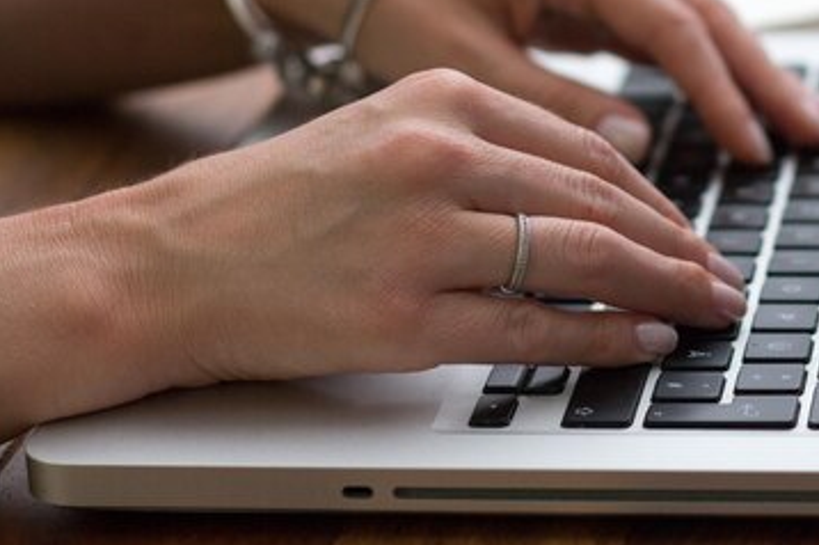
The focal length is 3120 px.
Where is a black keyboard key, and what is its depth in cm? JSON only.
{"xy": [726, 415], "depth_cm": 75.6}
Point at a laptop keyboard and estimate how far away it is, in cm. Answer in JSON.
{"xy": [799, 271], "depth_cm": 82.1}
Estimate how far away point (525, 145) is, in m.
0.808
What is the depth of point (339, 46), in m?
0.956
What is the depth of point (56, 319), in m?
0.772
